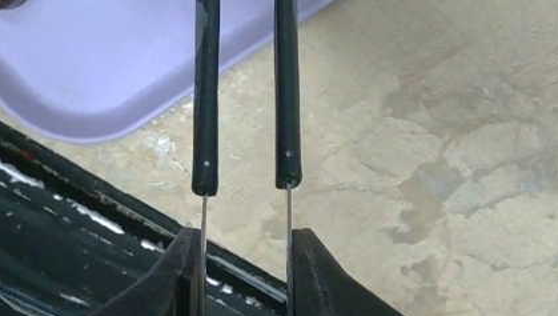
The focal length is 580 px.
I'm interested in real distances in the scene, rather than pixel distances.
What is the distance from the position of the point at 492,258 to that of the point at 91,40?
218 millimetres

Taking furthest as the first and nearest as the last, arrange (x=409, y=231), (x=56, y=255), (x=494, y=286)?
(x=494, y=286) > (x=409, y=231) > (x=56, y=255)

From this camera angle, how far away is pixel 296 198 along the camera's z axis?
263 millimetres

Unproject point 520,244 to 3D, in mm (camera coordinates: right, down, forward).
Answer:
(121, 44, 294)

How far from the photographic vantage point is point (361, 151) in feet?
0.835

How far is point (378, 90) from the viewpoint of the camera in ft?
0.787

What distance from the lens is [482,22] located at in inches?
9.06

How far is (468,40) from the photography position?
233 mm

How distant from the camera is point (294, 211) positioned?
0.876 feet

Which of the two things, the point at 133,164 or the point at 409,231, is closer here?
the point at 133,164

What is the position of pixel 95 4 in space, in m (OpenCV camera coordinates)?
(-0.066, -0.055, 0.206)

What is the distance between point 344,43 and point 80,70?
101 millimetres

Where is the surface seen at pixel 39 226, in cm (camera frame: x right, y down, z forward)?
(-10.6, 3.0, 25.0)

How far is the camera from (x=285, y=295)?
0.960ft

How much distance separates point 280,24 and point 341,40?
0.272 feet

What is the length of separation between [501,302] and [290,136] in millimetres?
225

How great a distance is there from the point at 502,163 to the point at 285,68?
160mm

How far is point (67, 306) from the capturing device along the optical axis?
0.896 feet

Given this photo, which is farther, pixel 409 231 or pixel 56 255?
pixel 409 231

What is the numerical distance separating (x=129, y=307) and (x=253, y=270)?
7.60 inches

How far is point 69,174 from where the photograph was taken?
0.242 metres

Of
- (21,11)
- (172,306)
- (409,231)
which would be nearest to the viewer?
(172,306)
